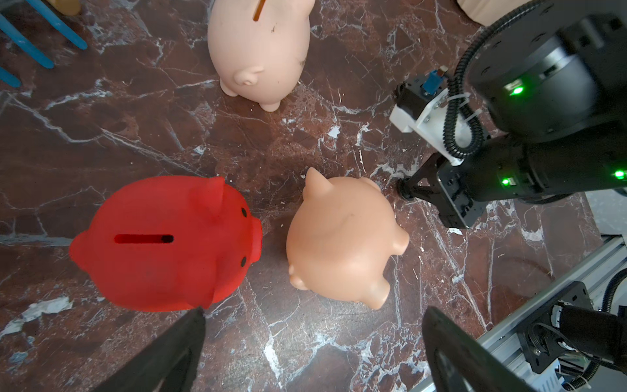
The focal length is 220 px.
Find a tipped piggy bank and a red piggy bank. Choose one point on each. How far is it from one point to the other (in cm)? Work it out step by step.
Tipped piggy bank: at (342, 241), depth ≈ 18.1 cm
Red piggy bank: at (162, 244), depth ≈ 13.8 cm
Difference across the image ≈ 11.9 cm
Depth difference = 18.1 - 13.8 = 4.3 cm
Straight-line distance = √(difference across the image² + depth difference²) = √(11.9² + 4.3²) = 12.7 cm
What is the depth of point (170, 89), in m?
0.25
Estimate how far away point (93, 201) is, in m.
0.21
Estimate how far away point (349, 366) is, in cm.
26.5
